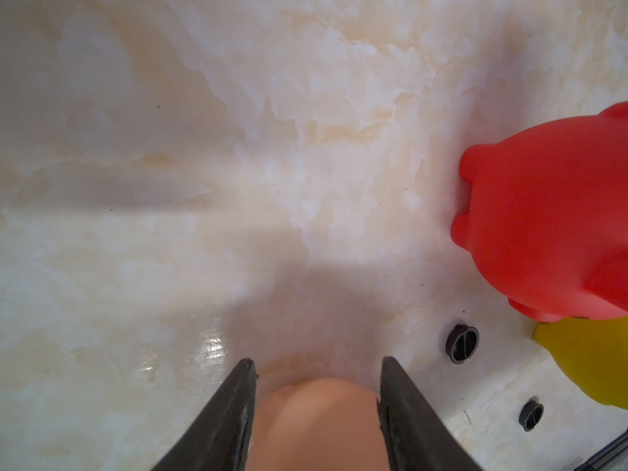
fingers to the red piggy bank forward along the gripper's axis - 56 mm
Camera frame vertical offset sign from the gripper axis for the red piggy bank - Up
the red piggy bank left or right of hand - Right
